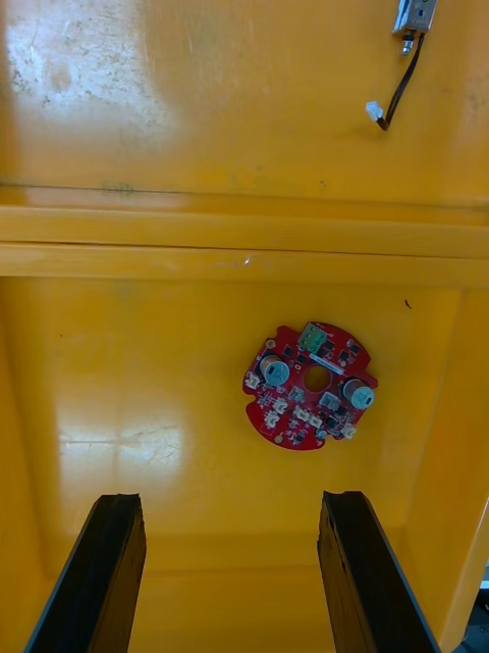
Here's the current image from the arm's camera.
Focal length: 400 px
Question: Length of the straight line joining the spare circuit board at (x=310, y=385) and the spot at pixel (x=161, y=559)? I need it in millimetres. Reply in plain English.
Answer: Between the spare circuit board at (x=310, y=385) and the spot at pixel (x=161, y=559), the distance is 199 millimeters.

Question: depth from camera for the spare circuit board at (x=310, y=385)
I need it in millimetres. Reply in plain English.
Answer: Seen from the camera, the spare circuit board at (x=310, y=385) lies at a depth of 278 millimeters.

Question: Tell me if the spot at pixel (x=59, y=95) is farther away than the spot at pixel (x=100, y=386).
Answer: No

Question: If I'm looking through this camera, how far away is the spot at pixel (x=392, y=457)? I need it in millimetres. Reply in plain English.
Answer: The camera is separated from the spot at pixel (x=392, y=457) by 312 millimeters.

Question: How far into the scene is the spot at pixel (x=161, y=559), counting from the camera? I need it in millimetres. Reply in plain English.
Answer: From the lens, the spot at pixel (x=161, y=559) is about 330 millimeters away.

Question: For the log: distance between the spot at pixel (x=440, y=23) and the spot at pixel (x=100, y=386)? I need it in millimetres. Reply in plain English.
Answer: Between the spot at pixel (x=440, y=23) and the spot at pixel (x=100, y=386), the distance is 293 millimeters.

